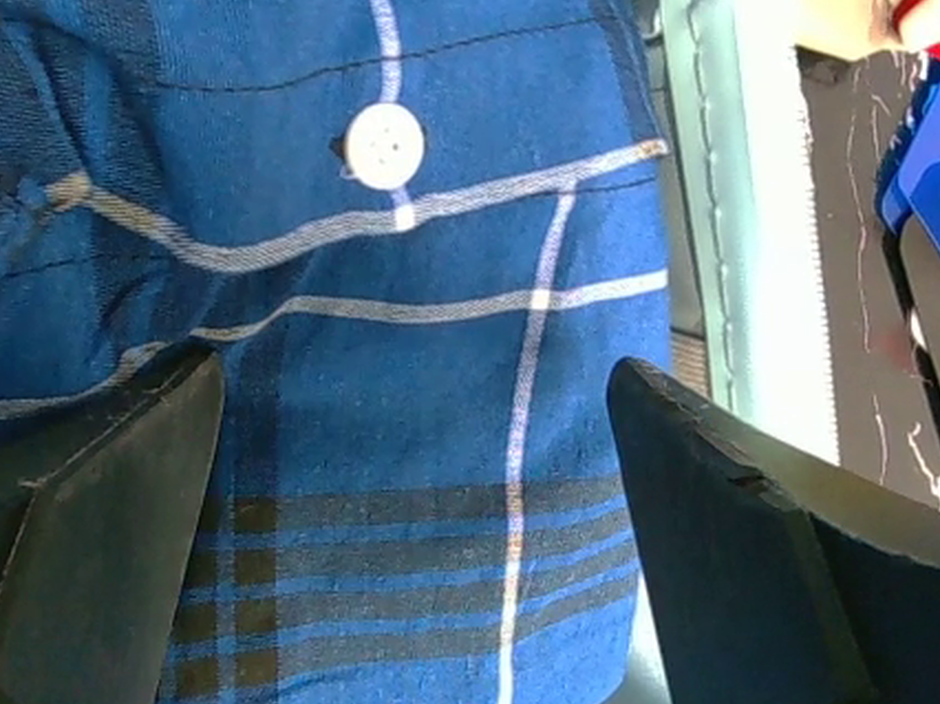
Measured left/right from the fingertips, the plaid shirt at pixel (374, 1) sits 0.4 centimeters to the left.
The axial distance from the jaws to the plaid shirt at pixel (374, 1) is 1.7 centimeters.
